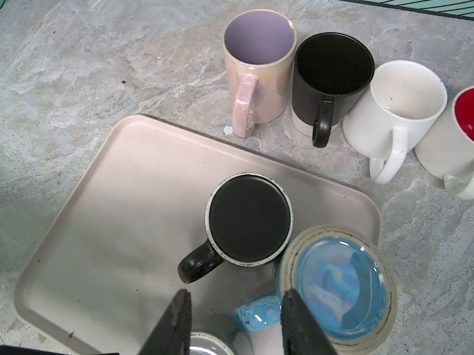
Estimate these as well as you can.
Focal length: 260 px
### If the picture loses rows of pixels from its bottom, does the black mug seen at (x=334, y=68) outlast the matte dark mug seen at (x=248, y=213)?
yes

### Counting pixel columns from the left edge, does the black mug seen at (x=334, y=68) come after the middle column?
yes

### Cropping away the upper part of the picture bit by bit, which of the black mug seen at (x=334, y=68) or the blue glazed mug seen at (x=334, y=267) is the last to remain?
the blue glazed mug

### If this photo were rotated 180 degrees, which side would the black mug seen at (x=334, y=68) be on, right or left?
left

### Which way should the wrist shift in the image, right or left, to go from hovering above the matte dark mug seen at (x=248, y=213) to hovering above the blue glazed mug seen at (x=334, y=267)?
right

